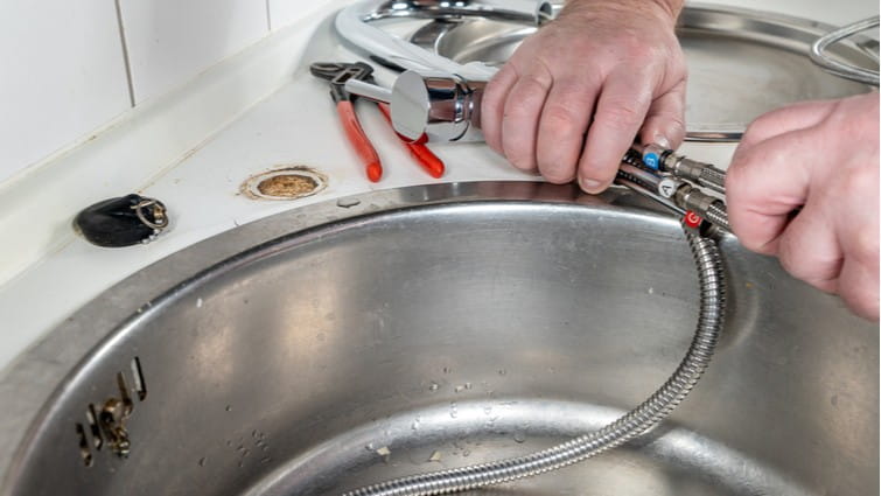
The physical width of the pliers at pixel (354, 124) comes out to 0.05 meters.
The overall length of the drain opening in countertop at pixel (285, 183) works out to 0.08 meters.
